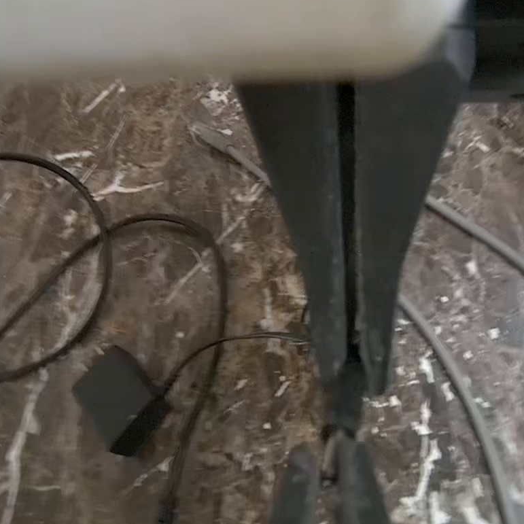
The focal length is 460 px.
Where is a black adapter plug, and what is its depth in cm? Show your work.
Location: (121, 409)
Edge pixels: (94, 365), (149, 440)
Size in the image = sqrt((149 - 94)^2 + (440 - 365)^2) = 93 px
Physical size: about 5.8 cm
Depth = focal length * physical size / size in the image = 460 * 5.8 / 93 = 28.7 cm
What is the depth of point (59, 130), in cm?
45.2
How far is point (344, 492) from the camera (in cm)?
8.0
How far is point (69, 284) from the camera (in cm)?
35.0
